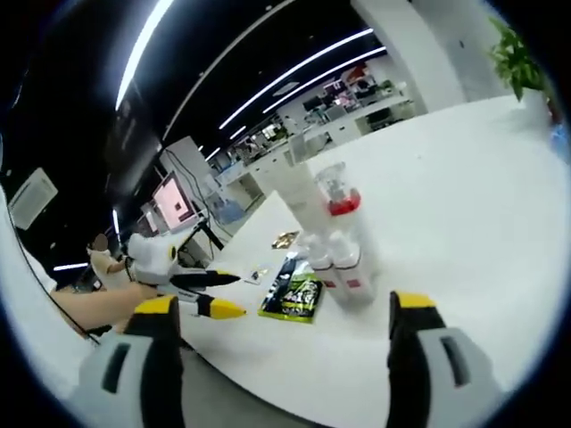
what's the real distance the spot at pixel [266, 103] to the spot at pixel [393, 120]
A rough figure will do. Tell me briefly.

roughly 3.5 m

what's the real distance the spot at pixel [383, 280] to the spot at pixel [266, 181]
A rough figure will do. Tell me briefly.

roughly 2.9 m

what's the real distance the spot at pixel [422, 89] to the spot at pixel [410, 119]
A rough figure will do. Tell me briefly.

roughly 1.7 m

